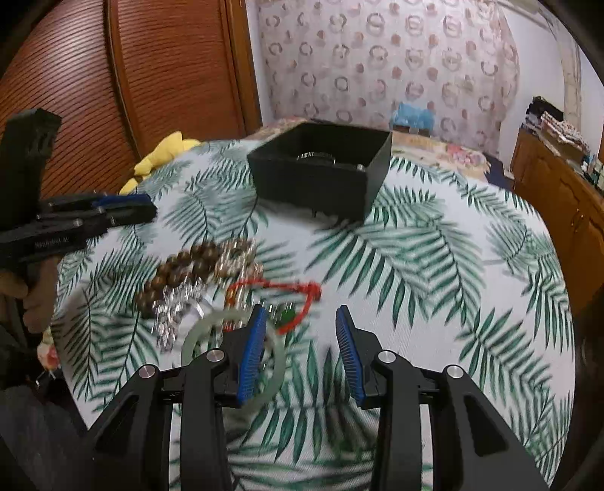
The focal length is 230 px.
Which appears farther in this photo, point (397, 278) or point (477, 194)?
point (477, 194)

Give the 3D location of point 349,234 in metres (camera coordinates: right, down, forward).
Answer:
(0.044, -0.018, 0.207)

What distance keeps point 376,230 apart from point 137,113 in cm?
105.0

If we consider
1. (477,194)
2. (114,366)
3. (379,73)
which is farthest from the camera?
(379,73)

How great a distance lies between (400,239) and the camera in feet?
0.644

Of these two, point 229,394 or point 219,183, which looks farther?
point 219,183

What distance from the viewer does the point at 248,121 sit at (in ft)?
4.308

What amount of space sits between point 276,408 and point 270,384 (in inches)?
0.63

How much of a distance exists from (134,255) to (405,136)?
4.590ft

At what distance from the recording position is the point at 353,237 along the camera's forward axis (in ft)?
0.669

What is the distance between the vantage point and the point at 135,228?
262 millimetres

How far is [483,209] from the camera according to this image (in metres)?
0.214

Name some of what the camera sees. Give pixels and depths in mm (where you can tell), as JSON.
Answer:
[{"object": "pearl strand", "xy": [236, 257]}, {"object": "yellow plush toy", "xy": [166, 151], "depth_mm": 622}, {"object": "pale green bangle", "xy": [194, 340]}, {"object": "red cord bracelet", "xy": [302, 291]}, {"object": "brown slatted wardrobe door", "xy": [151, 76]}, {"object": "open black box", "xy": [313, 185], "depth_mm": 210}]

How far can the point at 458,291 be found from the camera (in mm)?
151

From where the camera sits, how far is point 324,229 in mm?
215

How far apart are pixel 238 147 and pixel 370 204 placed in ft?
1.008

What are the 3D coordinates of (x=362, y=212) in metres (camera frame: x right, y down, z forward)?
(0.056, -0.038, 0.205)

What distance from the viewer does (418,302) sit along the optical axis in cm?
15.2
